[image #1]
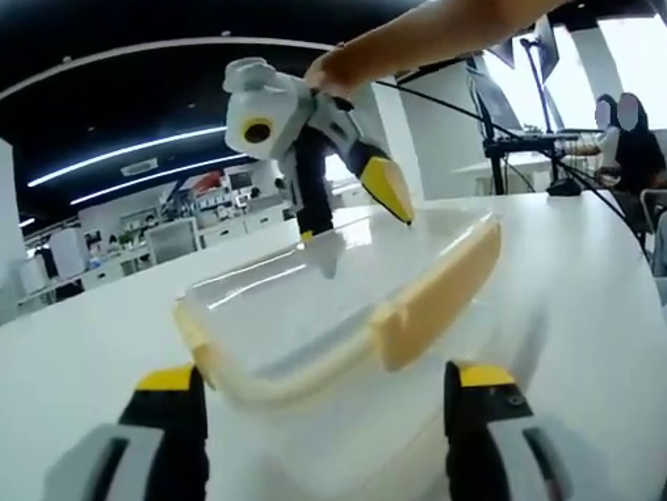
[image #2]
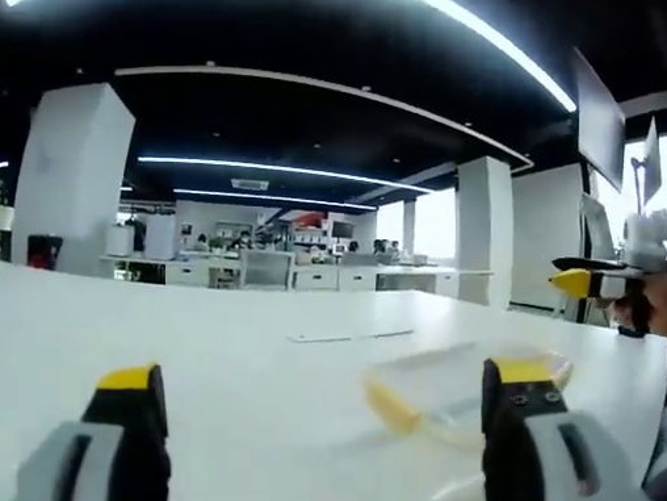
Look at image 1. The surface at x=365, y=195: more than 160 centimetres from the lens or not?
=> Yes.
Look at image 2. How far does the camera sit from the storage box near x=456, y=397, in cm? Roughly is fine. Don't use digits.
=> Sixteen centimetres.
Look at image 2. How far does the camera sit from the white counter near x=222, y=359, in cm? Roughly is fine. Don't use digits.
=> Thirty-nine centimetres.
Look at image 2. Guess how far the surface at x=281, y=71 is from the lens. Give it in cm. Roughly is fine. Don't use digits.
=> Two hundred forty-five centimetres.
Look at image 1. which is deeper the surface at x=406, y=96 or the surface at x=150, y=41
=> The surface at x=406, y=96.
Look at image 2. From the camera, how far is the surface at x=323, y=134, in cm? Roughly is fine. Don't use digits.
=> Three hundred ninety-three centimetres.
